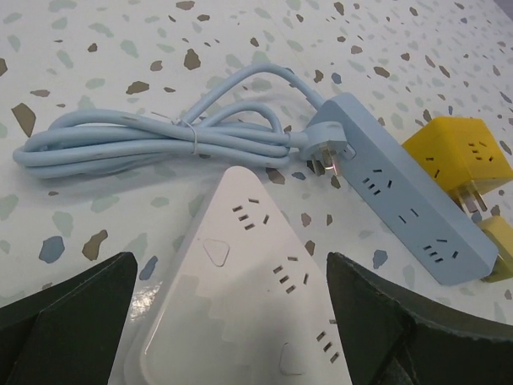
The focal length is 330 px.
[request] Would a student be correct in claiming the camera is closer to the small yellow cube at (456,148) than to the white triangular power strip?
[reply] No
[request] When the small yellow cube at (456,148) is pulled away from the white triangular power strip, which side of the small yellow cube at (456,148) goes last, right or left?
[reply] Left
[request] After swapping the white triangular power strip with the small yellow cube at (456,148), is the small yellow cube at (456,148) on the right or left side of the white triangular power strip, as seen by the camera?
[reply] Left
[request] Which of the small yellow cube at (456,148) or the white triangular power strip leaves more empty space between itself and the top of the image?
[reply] The white triangular power strip
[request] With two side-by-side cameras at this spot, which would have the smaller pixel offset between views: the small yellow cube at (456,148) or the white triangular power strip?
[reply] The small yellow cube
